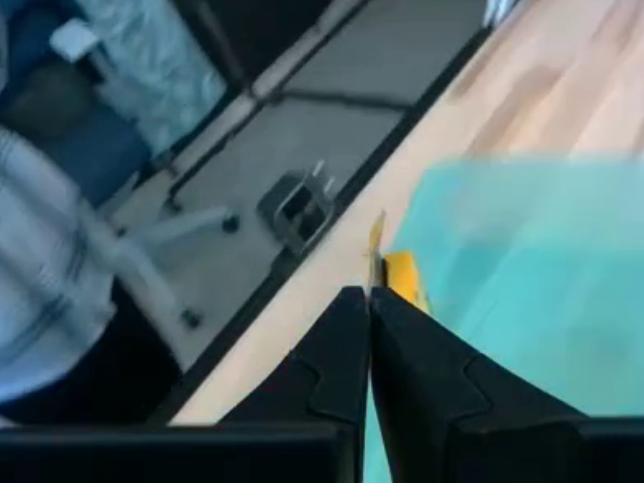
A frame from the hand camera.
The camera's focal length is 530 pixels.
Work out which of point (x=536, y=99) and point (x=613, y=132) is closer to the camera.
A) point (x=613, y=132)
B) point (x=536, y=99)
A
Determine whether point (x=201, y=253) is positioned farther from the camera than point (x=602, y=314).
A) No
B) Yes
B
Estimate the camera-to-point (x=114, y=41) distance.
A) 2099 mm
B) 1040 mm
A
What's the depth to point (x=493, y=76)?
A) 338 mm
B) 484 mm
B
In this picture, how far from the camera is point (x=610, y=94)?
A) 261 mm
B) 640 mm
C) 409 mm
C
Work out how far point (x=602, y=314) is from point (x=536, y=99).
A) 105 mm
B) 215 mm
B
